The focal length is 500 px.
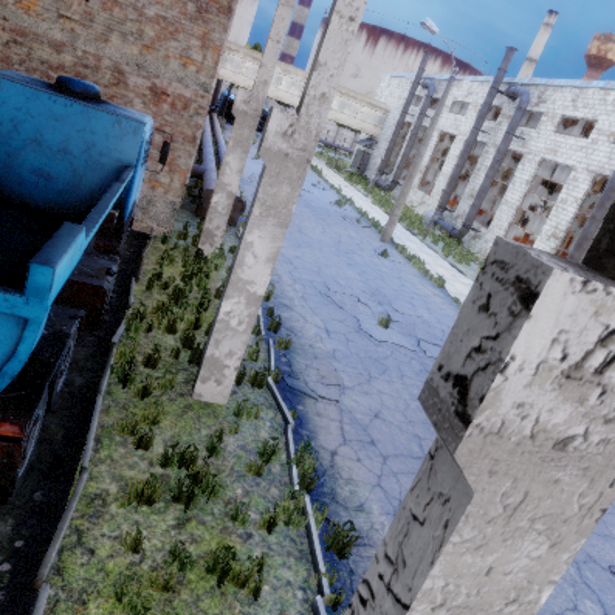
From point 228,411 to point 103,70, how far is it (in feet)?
32.3

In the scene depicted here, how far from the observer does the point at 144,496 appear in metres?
6.26

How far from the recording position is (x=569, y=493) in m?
1.83

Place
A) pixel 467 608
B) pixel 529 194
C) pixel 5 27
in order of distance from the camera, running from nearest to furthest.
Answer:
1. pixel 467 608
2. pixel 5 27
3. pixel 529 194

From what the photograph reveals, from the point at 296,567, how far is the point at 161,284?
7.37 metres

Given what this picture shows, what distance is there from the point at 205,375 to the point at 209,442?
1.27 metres

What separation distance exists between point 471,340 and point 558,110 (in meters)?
31.8

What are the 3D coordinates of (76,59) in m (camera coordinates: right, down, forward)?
(-5.97, -6.45, 12.43)

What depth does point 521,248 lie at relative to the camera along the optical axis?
154 cm

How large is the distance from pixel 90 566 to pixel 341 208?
26841mm

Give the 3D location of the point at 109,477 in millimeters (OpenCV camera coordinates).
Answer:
(-2505, 2126, 6472)

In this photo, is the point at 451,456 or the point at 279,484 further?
the point at 279,484

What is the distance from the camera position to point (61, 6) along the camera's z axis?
467 inches

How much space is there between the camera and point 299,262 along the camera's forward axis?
686 inches

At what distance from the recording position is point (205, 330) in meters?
10.7

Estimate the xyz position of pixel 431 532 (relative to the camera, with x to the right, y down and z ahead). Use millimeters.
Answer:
(460, 824, 1903)

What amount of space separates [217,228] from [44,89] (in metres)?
6.43

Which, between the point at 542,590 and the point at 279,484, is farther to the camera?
the point at 279,484

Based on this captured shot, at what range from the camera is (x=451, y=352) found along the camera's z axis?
5.73 feet

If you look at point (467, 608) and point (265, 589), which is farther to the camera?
point (265, 589)

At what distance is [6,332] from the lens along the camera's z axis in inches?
158

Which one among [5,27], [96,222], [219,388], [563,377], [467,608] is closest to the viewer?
[563,377]

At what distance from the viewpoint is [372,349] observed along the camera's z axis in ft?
42.2
